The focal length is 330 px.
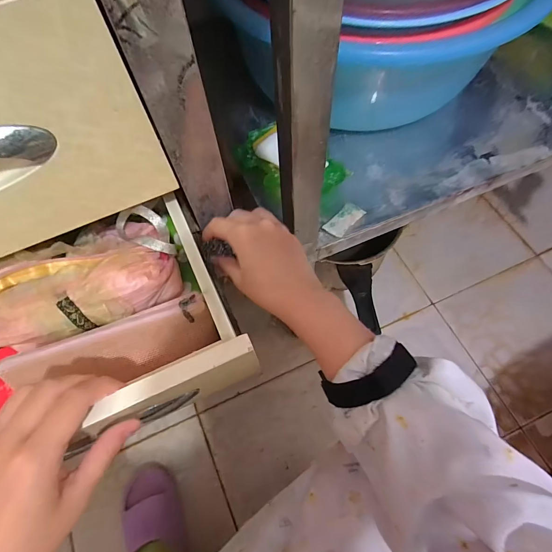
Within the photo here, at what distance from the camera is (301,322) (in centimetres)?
27.9

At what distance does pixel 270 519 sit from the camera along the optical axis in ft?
1.123

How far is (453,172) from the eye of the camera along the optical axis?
1.474 feet

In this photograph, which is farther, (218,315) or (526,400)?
(526,400)

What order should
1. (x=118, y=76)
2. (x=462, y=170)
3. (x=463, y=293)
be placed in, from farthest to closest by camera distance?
(x=463, y=293) > (x=462, y=170) > (x=118, y=76)

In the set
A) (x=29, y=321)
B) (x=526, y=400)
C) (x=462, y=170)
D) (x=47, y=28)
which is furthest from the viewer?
(x=526, y=400)

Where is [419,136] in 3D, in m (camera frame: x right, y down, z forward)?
(0.202, -0.196, 0.483)

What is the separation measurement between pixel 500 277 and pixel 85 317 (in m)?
0.846

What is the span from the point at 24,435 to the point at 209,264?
213 millimetres

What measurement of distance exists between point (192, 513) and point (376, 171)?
679mm

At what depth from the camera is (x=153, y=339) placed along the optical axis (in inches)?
11.91

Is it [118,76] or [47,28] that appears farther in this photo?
[118,76]

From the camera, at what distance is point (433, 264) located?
809 millimetres

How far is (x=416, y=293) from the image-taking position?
2.602 ft

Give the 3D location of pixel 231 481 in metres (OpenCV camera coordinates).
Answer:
(-0.089, 0.410, 0.636)

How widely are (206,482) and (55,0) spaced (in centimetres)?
71.6

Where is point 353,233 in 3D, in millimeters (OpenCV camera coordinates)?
(97, -53, 419)

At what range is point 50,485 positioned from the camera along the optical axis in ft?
0.594

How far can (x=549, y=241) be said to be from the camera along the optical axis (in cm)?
95.5

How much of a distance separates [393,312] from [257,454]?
43.0 cm

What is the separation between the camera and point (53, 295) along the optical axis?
285 mm

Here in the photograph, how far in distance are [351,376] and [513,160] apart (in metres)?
0.392
